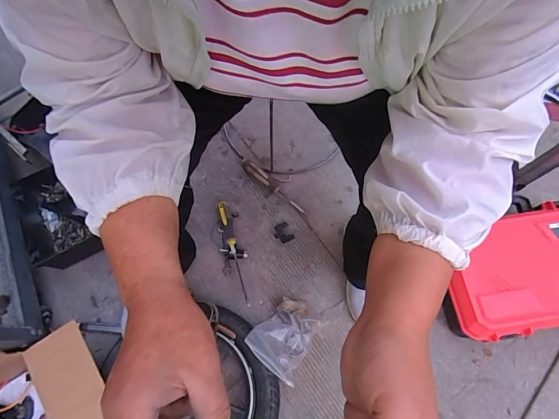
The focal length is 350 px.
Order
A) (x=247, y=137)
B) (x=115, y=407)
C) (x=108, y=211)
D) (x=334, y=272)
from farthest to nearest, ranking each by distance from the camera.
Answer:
(x=247, y=137) → (x=334, y=272) → (x=108, y=211) → (x=115, y=407)

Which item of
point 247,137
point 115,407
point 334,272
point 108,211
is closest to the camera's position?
point 115,407

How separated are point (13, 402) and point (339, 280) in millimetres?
715

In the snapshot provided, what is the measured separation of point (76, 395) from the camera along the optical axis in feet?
1.982

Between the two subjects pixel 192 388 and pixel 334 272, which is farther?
pixel 334 272

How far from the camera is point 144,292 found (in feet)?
0.854

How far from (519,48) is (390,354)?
21.9 centimetres

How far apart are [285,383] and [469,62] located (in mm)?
683

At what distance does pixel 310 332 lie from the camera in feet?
2.489

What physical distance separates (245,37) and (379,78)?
12.1 cm

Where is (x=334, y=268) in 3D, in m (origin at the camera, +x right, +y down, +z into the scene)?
(0.130, 0.140, 0.831)

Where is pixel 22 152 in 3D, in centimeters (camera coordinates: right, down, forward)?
(-60.4, -13.4, 81.8)

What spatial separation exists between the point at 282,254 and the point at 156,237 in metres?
0.574

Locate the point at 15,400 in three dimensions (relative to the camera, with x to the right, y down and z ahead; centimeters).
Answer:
(-52.8, 38.1, 69.5)

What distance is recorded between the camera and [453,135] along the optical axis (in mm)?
288

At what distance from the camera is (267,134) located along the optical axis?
0.952m

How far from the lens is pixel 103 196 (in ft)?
0.937

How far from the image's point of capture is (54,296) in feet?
2.570

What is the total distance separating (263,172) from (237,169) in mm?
71

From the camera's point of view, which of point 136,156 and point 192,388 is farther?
point 136,156

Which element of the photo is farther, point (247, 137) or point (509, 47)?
point (247, 137)

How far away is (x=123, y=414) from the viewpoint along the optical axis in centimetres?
20.9

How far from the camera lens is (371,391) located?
0.696 feet
